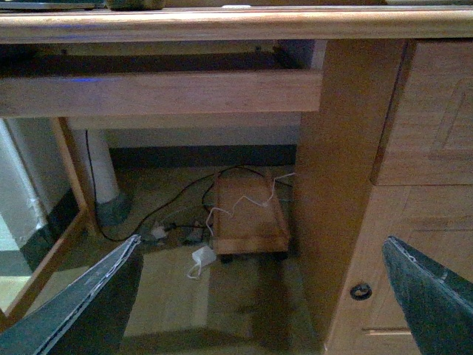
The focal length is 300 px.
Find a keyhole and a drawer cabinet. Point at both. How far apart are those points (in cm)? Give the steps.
Keyhole: at (361, 291), depth ≈ 56.0 cm
Drawer cabinet: at (436, 186), depth ≈ 43.6 cm
Difference across the image ≈ 21.2 cm
Depth difference = 56.0 - 43.6 = 12.4 cm
Total distance = √(difference across the image² + depth difference²) = √(21.2² + 12.4²) = 24.6 cm
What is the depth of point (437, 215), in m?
0.47
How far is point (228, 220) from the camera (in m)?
1.05
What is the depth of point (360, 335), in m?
0.63
